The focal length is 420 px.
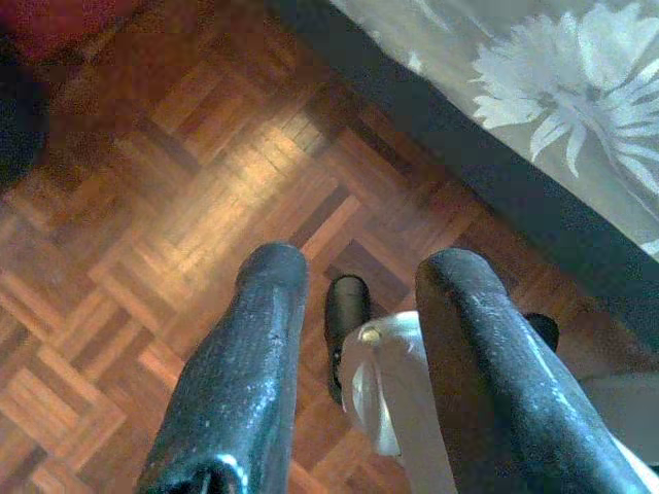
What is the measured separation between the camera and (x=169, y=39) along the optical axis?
66.5cm

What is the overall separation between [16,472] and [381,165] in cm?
74.4

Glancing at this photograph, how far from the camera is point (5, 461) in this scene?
2.106 ft

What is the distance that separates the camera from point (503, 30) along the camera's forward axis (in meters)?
0.320

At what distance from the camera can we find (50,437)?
644 millimetres

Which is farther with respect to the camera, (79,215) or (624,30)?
(79,215)

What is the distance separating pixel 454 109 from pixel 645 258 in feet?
0.821

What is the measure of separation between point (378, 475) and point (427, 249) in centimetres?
36.7

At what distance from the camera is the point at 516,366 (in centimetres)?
6.1

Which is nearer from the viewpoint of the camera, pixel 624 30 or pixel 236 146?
pixel 624 30

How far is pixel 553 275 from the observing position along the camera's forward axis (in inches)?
26.27

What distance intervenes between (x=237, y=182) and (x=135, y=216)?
0.567ft

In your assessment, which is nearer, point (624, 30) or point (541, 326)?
point (624, 30)

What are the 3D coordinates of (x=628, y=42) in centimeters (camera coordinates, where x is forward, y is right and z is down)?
(26.5, 19.2, -13.5)

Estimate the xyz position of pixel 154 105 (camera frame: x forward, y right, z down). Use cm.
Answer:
(66.5, -28.6, -23.3)

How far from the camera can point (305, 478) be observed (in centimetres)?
65.1

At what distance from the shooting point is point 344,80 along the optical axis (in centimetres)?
66.2

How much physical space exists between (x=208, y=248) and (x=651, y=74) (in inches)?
22.59

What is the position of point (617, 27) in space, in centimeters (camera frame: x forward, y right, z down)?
(26.3, 18.3, -14.3)

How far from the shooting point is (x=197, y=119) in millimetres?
664

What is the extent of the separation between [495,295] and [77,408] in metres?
0.751
